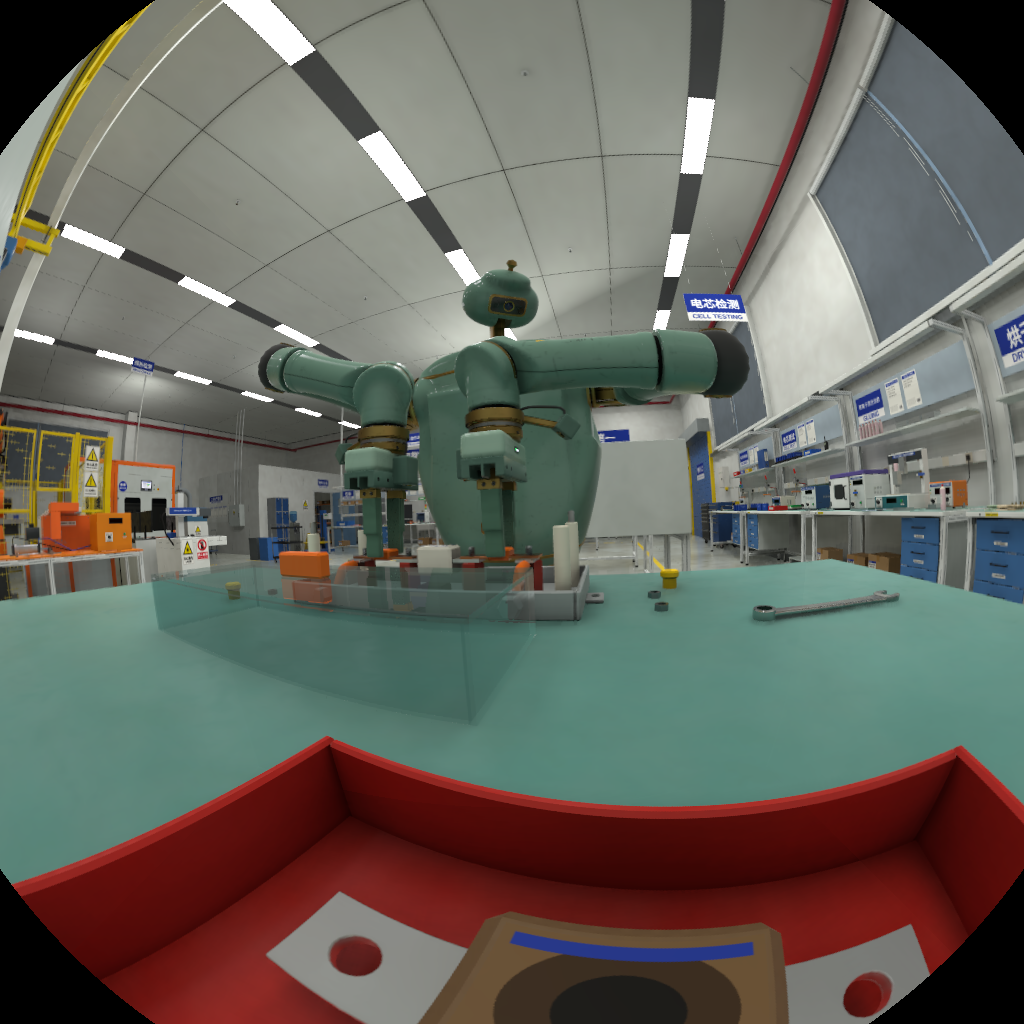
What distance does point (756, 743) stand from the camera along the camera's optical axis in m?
0.110

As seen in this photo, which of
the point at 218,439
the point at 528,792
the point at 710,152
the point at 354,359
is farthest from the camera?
the point at 218,439

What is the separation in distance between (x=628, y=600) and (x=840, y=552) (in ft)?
14.218

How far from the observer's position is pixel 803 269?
9.644 feet

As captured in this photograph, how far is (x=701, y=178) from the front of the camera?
2885 millimetres

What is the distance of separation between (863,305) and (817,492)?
2055 mm

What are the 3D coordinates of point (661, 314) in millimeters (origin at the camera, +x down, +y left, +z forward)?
(-4070, -3080, 6600)

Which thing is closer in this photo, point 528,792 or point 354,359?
point 528,792

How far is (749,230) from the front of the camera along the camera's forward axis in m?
3.635

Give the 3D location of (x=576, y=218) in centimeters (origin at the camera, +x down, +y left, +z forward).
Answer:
(-400.8, -88.1, 399.6)

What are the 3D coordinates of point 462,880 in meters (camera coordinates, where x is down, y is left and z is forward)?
(0.095, 0.013, 0.063)

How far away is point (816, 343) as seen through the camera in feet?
10.416

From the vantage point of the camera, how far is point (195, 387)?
757.0cm

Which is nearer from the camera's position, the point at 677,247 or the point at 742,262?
the point at 742,262

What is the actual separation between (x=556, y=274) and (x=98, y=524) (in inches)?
273.37

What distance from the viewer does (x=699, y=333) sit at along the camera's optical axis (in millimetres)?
382

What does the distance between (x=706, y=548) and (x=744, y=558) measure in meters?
1.889

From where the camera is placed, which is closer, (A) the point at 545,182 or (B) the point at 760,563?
(A) the point at 545,182

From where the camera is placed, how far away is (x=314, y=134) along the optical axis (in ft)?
6.760

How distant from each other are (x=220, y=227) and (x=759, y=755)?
20.445 feet

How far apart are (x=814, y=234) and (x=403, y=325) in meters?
7.237

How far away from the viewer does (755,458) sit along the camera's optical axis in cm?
567.1

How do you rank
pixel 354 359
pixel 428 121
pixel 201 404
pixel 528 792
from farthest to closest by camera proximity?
pixel 201 404
pixel 354 359
pixel 428 121
pixel 528 792
